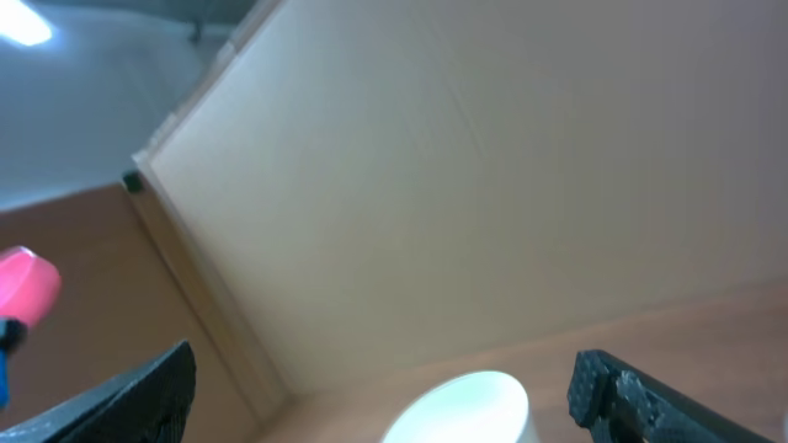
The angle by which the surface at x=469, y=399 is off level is 64 deg.
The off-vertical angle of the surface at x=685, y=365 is 90 deg.
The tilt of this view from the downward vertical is 87 deg.
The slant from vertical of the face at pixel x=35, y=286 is 4 deg.
